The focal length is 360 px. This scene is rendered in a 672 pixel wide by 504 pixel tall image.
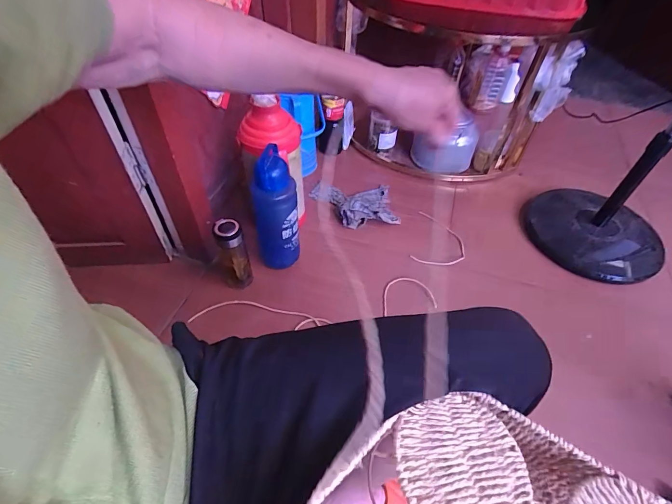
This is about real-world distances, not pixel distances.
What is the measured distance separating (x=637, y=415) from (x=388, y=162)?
0.911 meters

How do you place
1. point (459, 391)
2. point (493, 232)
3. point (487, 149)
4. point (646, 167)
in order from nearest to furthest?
point (459, 391) < point (646, 167) < point (493, 232) < point (487, 149)

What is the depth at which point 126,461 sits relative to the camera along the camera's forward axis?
23.8cm

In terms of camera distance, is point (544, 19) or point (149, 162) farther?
point (544, 19)

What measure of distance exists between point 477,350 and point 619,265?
1012 mm

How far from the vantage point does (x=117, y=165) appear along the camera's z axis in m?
0.706

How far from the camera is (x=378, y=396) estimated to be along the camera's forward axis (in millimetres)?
250

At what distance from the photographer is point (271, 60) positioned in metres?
0.328

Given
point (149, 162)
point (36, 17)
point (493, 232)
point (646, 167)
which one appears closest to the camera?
point (36, 17)

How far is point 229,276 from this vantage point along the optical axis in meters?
0.913

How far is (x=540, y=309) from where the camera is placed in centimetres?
86.5

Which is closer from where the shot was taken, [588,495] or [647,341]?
[588,495]

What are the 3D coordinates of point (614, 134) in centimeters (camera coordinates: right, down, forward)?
(83.0, -35.1, 108.0)

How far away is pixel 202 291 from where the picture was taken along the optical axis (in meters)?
0.905

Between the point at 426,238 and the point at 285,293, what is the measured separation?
421 millimetres

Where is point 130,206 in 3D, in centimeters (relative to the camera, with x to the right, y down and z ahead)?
(-44.0, -9.8, 77.9)

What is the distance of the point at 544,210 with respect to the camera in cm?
105.6

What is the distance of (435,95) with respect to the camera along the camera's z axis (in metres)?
0.369

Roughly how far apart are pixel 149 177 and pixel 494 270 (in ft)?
2.827

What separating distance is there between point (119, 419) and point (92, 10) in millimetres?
269

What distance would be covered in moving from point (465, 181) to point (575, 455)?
38.65 inches

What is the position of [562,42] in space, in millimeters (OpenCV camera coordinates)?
(535, -494, 857)

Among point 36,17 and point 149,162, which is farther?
point 149,162
